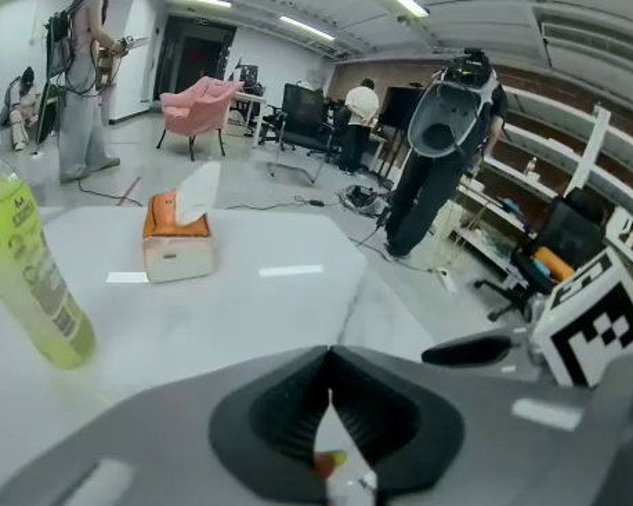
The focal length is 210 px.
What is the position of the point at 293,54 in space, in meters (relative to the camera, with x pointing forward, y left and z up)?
(3.917, 0.624, 4.903)

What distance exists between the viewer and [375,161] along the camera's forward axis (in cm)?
373.0

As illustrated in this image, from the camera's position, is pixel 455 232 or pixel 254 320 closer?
pixel 254 320

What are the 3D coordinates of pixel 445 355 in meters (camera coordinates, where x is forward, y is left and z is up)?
(0.180, -0.130, -0.107)

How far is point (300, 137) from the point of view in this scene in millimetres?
1998

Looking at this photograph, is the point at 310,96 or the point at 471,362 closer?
the point at 471,362

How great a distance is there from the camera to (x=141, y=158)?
60.62 inches

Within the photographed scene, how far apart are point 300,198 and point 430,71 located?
11.471 ft

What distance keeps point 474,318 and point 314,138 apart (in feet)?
7.303

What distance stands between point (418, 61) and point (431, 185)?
3796mm

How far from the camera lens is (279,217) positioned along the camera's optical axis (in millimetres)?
478

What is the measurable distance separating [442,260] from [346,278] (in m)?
1.631

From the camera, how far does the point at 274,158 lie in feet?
8.682

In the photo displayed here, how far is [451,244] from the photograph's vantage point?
80.24 inches

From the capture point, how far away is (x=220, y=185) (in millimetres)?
1511

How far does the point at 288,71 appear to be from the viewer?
4.170 meters

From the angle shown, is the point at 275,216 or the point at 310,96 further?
the point at 310,96
